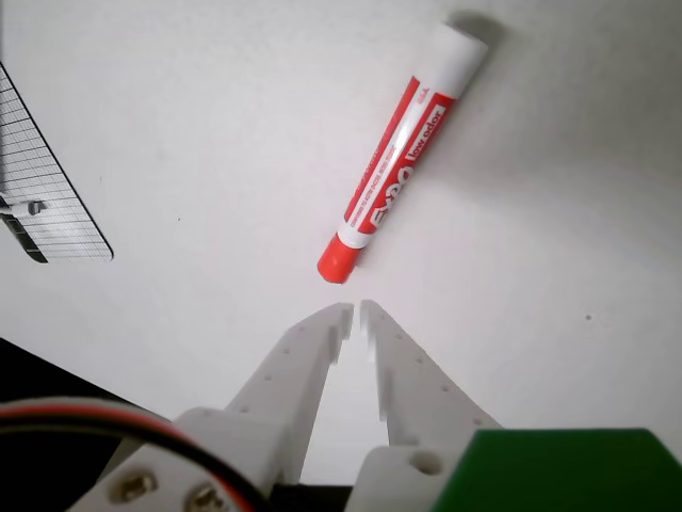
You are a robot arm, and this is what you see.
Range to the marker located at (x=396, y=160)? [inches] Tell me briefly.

I'd say 4.8 inches.

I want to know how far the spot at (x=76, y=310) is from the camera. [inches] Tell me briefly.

The spot at (x=76, y=310) sits about 10.1 inches away.

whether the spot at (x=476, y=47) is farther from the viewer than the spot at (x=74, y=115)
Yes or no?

No

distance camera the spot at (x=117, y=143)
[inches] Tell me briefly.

Maybe 6.5 inches.

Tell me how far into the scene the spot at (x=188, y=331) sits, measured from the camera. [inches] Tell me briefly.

9.4 inches, roughly.

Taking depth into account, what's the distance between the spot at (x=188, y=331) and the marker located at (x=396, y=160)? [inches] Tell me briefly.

Approximately 7.2 inches.

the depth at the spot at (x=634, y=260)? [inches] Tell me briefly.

5.6 inches.

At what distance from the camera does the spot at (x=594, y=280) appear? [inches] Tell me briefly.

Around 5.9 inches.

